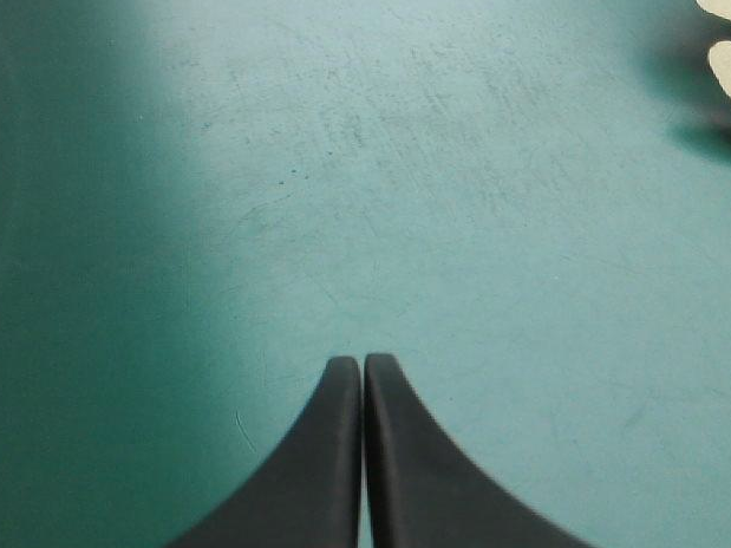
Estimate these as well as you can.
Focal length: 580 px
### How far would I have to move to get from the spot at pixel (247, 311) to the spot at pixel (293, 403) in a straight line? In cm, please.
5.9

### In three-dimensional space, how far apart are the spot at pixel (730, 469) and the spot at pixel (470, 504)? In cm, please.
28.0

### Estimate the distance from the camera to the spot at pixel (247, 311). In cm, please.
32.0

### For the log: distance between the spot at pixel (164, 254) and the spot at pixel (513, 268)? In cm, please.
20.4

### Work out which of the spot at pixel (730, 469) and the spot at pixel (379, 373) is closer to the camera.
spot at pixel (379, 373)

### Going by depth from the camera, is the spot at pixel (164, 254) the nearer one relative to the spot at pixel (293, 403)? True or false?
False

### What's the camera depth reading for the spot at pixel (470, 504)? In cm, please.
6.9

